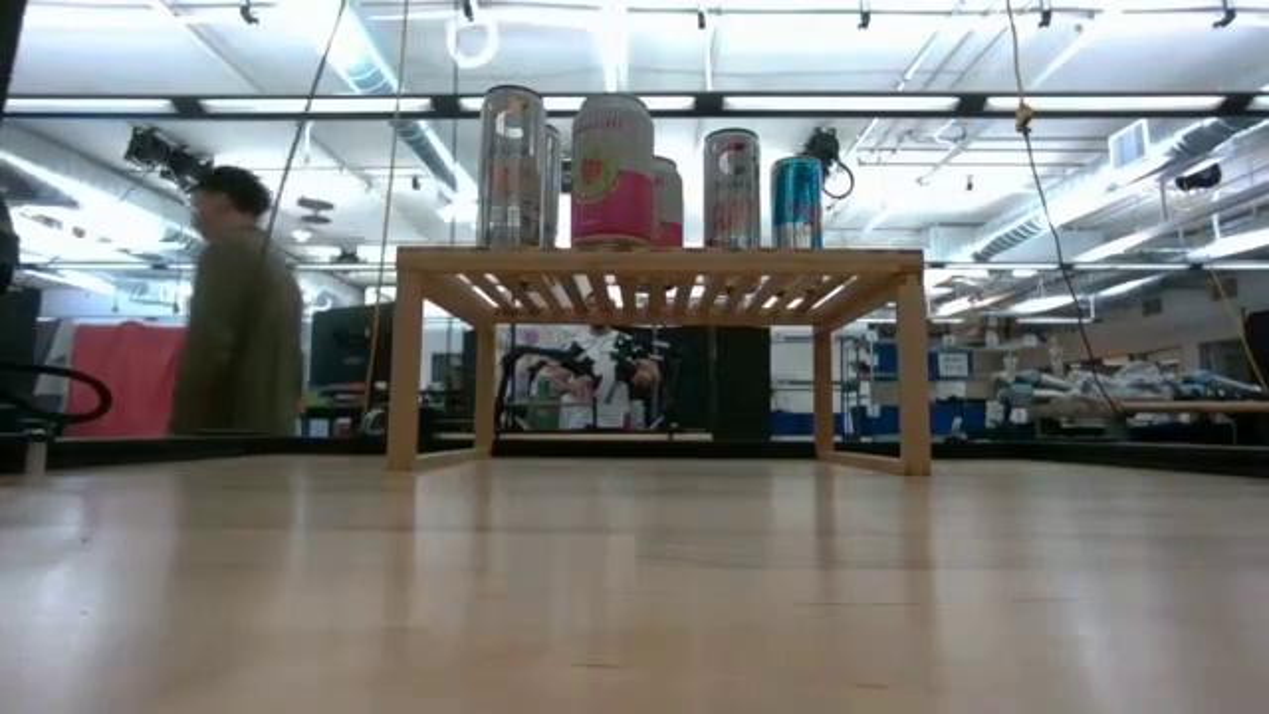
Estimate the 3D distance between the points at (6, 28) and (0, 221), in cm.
12.1
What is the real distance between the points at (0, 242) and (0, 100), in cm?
9.0
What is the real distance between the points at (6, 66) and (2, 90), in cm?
1.5
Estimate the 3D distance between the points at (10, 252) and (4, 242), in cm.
0.7
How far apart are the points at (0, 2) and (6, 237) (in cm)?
14.2
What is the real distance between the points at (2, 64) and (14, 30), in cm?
2.4
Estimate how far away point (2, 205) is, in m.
0.398
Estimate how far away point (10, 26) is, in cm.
40.6
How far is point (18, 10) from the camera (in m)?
0.410
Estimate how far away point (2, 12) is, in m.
0.399
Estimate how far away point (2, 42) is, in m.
0.402
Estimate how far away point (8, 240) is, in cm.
40.9
